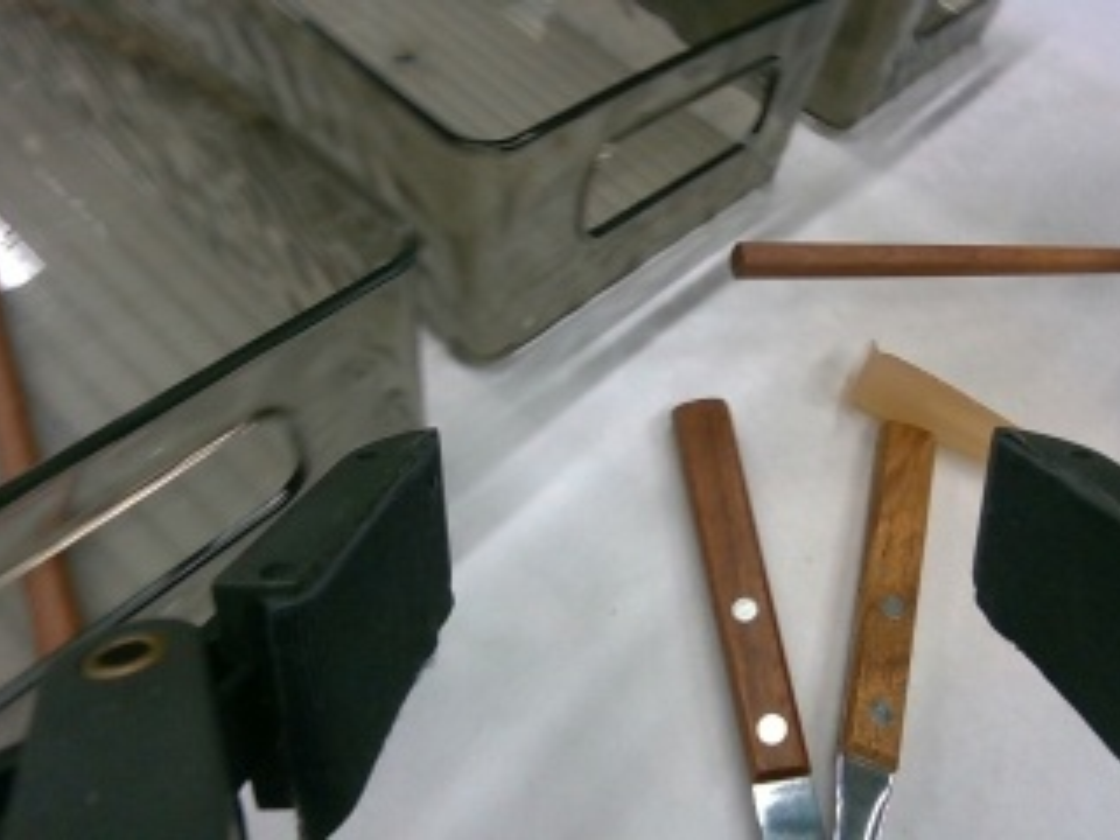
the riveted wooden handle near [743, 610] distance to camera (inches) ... 7
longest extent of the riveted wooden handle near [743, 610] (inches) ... 4
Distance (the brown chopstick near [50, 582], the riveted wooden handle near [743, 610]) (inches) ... 6
